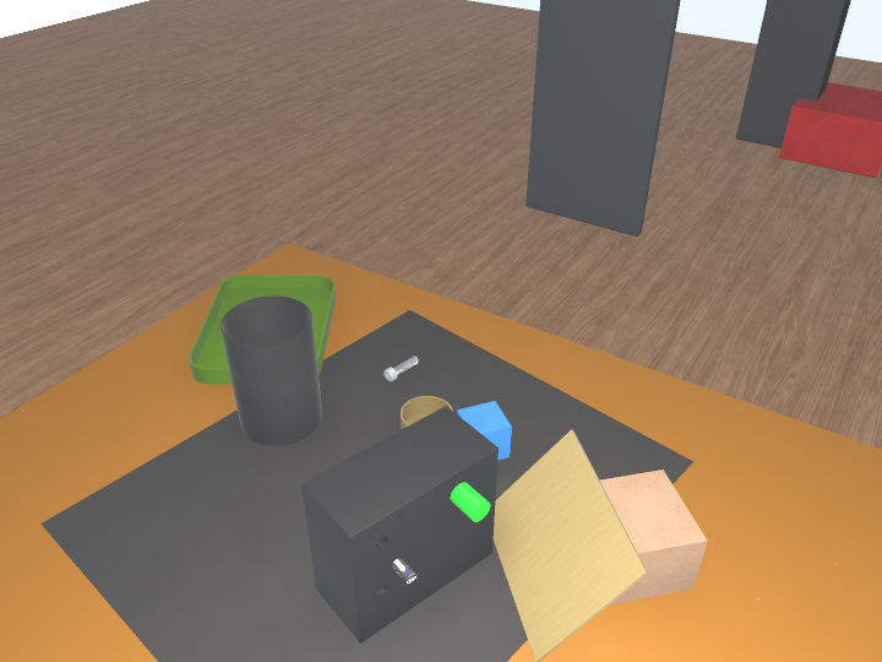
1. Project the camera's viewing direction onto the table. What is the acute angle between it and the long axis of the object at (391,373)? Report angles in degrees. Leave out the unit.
46
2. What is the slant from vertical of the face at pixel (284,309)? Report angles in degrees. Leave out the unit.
0
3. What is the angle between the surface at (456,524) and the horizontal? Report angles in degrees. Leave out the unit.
90
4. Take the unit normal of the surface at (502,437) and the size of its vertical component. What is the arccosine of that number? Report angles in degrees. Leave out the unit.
90
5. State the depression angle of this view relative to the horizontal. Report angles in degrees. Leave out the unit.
35
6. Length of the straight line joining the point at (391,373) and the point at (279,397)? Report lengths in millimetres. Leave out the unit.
156
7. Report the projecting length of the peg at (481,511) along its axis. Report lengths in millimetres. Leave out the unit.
26
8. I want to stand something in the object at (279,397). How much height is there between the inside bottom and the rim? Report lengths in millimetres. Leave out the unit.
126
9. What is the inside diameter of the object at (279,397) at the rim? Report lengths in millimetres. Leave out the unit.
87
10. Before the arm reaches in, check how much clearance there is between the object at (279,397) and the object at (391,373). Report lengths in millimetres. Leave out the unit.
84
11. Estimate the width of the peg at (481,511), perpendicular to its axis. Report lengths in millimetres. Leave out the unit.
19
